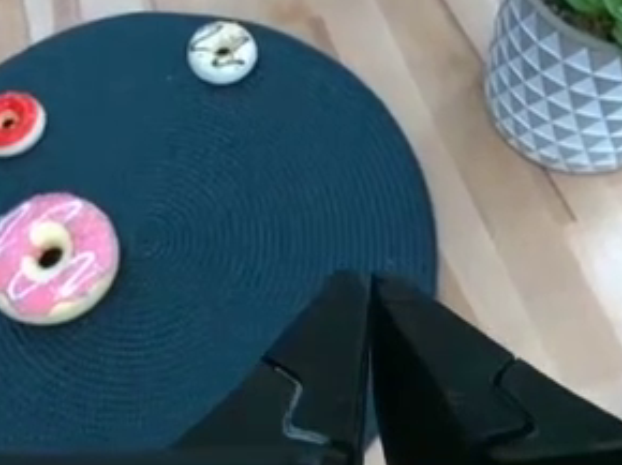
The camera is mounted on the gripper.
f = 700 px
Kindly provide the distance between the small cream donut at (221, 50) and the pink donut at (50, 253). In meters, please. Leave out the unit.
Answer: 0.183
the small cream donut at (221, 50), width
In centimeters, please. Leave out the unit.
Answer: 5.0
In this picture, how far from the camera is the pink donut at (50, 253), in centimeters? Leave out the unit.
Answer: 43.9
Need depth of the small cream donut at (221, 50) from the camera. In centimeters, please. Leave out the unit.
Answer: 50.0
